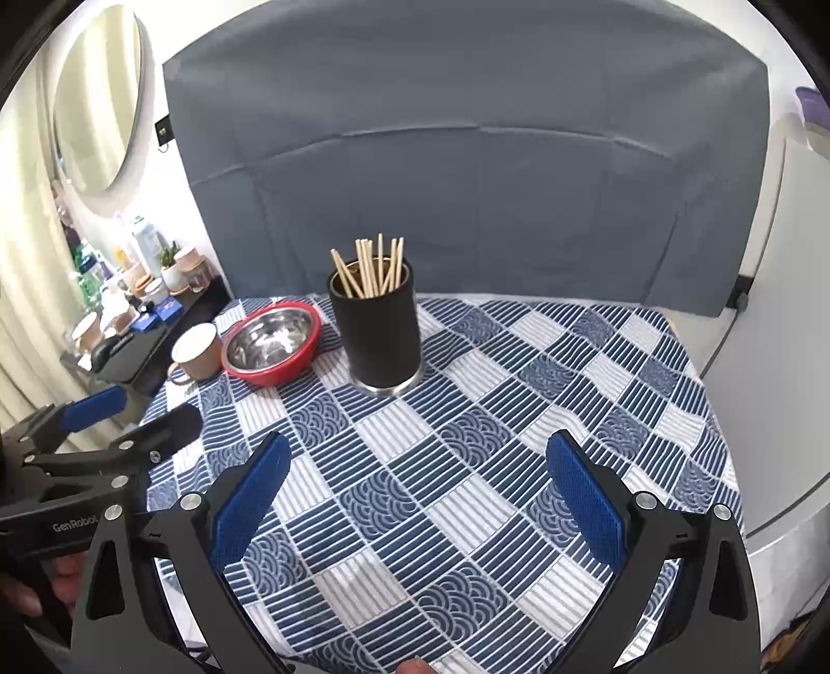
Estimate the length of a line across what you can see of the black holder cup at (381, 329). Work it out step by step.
Actual size ≈ 10.0 cm
Opposite edges: (341, 337), (418, 323)
Apparent size = √((418 - 341)² + (337 - 323)²) = 78 px
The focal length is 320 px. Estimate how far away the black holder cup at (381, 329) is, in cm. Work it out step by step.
Depth = focal length × actual size / apparent size = 320 × 10.0 / 78 = 41.0 cm
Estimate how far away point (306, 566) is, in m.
0.28
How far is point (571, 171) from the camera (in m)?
0.40
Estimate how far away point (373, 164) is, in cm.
44.7
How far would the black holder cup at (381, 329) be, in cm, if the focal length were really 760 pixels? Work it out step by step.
Depth = focal length × actual size / apparent size = 760 × 10.0 / 78 = 97.4 cm
